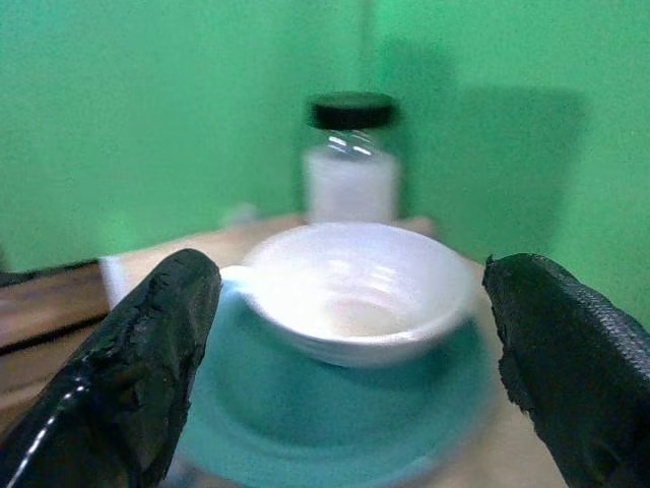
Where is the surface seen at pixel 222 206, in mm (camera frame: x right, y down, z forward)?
(-116, -37, 468)

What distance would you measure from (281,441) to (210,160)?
0.31m

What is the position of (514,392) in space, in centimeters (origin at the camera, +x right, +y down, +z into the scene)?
(4.0, 3.2, 8.7)

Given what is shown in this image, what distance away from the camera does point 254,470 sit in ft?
0.63

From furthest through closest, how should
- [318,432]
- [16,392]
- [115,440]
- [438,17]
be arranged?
[16,392] → [438,17] → [318,432] → [115,440]

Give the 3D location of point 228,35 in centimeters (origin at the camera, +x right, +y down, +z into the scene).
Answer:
(-9.7, -20.4, 41.1)

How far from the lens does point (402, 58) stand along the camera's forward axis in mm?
428

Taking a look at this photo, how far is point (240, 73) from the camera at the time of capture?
42.8cm

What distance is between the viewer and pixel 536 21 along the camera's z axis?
0.30m

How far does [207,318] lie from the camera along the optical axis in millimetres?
92

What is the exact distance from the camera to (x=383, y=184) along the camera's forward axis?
0.42 metres

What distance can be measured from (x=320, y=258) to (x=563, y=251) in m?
0.19

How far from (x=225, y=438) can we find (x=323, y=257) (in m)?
0.15

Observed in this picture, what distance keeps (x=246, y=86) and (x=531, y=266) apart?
1.334 ft

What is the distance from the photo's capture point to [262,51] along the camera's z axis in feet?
1.41

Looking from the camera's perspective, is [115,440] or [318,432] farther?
[318,432]

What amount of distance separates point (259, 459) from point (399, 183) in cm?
32.3

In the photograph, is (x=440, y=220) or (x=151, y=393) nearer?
(x=151, y=393)

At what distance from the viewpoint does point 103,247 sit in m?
0.44

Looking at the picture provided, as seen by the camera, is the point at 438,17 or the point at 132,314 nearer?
the point at 132,314

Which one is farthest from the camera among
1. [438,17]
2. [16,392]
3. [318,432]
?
[16,392]

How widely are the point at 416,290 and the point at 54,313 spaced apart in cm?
59.9

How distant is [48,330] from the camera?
614mm
